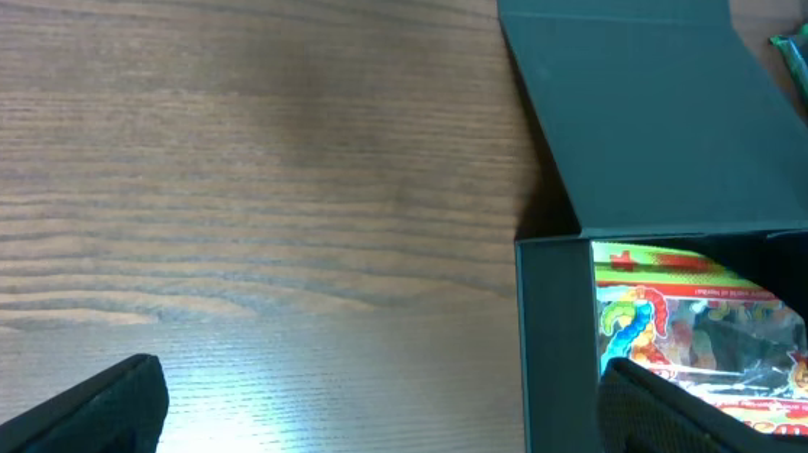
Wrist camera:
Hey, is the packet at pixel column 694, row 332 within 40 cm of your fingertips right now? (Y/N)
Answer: Y
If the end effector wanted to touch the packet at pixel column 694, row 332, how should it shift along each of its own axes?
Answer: 20.5 cm right, 12.8 cm down, 16.6 cm forward
